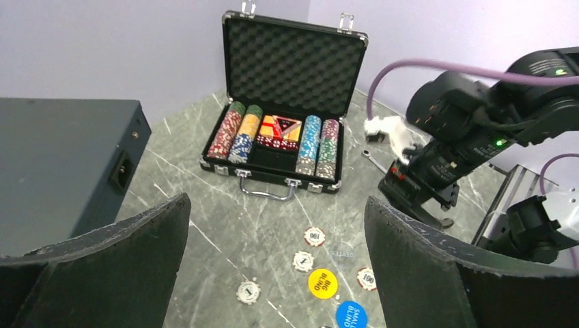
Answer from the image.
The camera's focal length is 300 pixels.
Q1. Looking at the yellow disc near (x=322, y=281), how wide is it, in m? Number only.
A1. 0.049

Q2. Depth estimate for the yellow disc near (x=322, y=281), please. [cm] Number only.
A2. 50.2

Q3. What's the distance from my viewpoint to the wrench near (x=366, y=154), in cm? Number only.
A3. 71.0

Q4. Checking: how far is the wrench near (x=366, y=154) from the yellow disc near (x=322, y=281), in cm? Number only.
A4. 33.4

